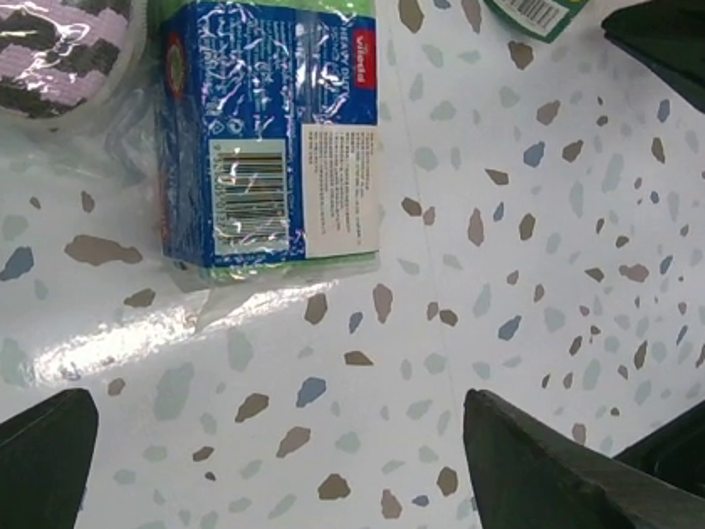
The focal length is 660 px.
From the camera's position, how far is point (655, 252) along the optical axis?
1.507 feet

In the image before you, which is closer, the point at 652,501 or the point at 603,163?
the point at 652,501

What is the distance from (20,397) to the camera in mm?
256

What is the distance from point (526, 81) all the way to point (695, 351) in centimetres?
25.8

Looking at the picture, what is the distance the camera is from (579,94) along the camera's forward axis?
40.5 cm

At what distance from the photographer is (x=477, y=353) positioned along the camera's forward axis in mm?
383

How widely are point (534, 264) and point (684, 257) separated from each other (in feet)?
0.49

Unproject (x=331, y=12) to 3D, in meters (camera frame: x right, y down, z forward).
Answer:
(-0.008, -0.091, 0.241)

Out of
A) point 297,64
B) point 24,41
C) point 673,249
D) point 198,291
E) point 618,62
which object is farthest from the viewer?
point 673,249

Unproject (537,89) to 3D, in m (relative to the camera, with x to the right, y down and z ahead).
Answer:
(0.106, -0.100, 0.387)

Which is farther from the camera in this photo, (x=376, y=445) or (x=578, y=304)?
(x=578, y=304)

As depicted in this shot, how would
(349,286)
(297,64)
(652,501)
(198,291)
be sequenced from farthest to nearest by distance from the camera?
(349,286) > (198,291) > (297,64) > (652,501)

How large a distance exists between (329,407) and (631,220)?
0.807 feet

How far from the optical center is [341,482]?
0.34 m

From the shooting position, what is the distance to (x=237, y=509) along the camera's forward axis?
31.2 cm

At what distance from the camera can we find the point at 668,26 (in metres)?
0.34

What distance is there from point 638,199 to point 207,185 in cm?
32.5

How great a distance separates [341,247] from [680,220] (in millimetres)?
320

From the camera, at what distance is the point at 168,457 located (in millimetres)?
291

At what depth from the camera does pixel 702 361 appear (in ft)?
1.65

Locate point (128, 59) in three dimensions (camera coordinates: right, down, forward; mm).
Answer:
(-78, -71, 224)

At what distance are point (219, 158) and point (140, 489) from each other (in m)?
0.16
